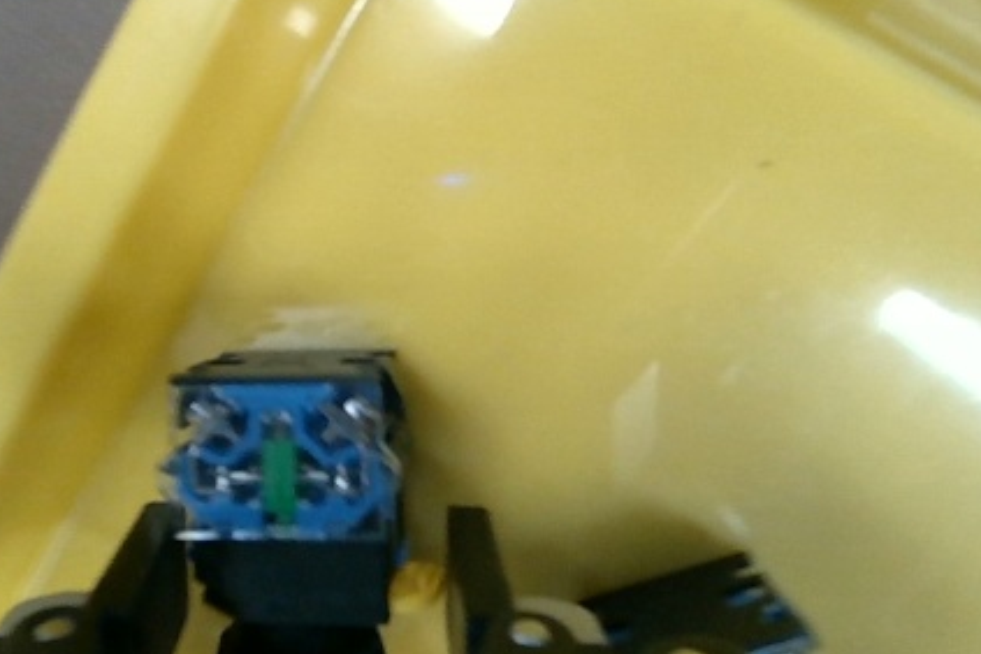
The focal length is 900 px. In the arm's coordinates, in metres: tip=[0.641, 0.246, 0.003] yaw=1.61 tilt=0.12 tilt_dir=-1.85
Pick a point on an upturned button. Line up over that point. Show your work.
Upturned button: at (286, 481)
Spot straight below the gripper: (320, 555)
Gap right in the picture ≈ 0.000 m
Gap up in the picture ≈ 0.024 m
Picture right, in the arm's axes = (cos(yaw), sin(yaw)) = (cos(1.61), sin(1.61)) = (-0.039, 0.999)
Picture up, in the arm's axes = (-sin(yaw), cos(yaw)) = (-0.999, -0.039)
Move = gap right × picture right + gap up × picture up = 0.000 × (-0.039, 0.999) + 0.024 × (-0.999, -0.039) = (-0.024, -0.001) m
New position = tip + move = (0.641, 0.246) + (-0.024, -0.001) = (0.617, 0.245) m
Distance to move = √((-0.024)² + (-0.001)²) = 0.024 m
Lined up already (within 0.02 m)? 0.024 ≥ 0.02, so no
